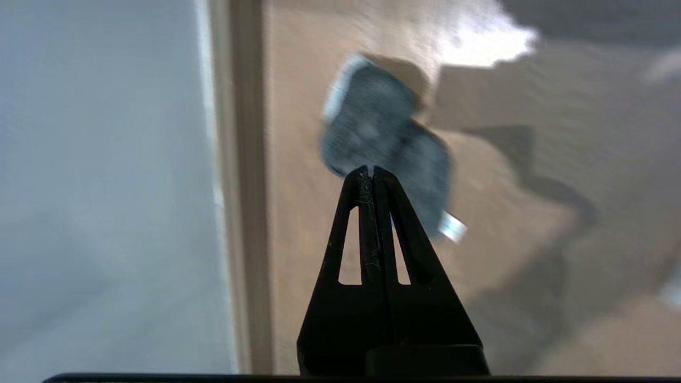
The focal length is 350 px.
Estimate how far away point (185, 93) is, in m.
0.30
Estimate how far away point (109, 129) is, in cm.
24.3
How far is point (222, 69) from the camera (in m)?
0.32
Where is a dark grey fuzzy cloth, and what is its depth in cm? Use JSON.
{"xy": [372, 136], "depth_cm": 26.3}
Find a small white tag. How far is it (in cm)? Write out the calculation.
Position in the image: (453, 227)
Endpoints: (441, 220), (463, 235)
Span in the image = √((463 − 441)² + (235 − 220)²) = 27 px
True span ≈ 2.7 cm
Depth = focal length × true span / span in the image = 350 × 2.7 / 27 = 35.0 cm
